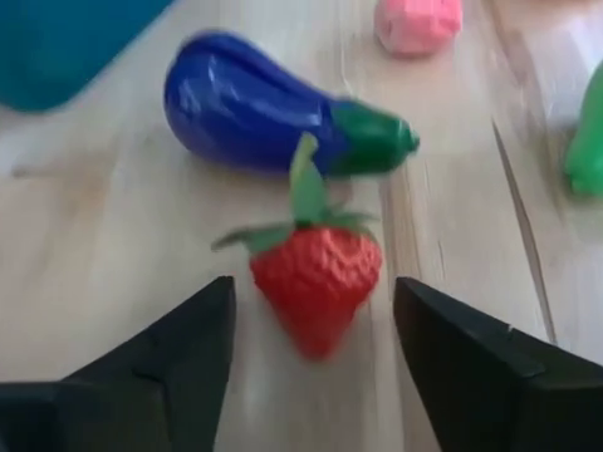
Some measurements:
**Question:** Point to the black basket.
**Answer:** not in this picture

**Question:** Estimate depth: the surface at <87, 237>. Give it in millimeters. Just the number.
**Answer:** 121

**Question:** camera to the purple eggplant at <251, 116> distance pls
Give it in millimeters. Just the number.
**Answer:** 111

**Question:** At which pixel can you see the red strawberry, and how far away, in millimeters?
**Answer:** <315, 279>, 97 mm

